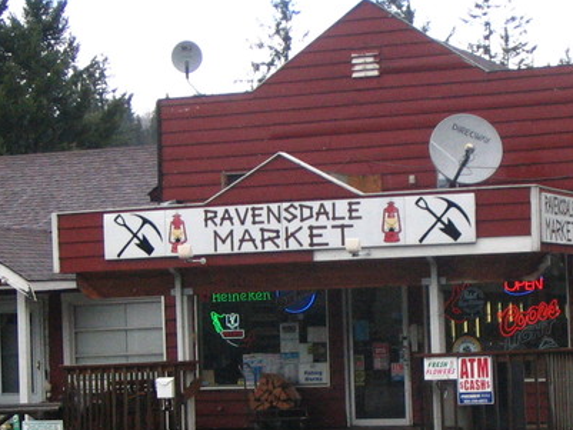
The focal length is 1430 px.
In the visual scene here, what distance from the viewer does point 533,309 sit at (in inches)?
797

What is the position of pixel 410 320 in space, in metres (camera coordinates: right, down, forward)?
(1.85, 1.57, 21.13)

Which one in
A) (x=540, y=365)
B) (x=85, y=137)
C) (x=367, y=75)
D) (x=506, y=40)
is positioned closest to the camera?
(x=540, y=365)

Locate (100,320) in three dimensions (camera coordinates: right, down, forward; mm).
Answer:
(-3168, 1805, 24386)

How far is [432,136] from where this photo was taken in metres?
20.6

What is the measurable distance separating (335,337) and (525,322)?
117 inches

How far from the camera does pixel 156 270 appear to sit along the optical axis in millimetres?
20354

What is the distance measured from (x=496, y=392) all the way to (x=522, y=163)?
3904mm

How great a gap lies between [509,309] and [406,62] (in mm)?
4069

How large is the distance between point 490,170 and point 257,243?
11.7 feet

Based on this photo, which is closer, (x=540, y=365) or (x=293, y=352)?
(x=540, y=365)

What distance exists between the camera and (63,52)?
196 feet

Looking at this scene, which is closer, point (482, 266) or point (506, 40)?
point (482, 266)

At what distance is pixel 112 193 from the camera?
1081 inches

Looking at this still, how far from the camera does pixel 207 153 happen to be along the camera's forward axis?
882 inches

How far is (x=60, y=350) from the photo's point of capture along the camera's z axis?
24.4 m

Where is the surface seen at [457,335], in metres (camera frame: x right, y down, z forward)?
(2.50, 1.75, 20.68)

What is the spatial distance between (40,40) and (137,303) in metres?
35.5

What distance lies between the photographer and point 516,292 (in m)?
20.3

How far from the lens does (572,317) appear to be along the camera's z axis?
2023 centimetres

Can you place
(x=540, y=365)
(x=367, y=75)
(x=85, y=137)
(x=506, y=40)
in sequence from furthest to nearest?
(x=506, y=40) > (x=85, y=137) > (x=367, y=75) > (x=540, y=365)

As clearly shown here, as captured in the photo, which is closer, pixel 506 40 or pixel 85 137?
pixel 85 137

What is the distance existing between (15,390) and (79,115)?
3246cm
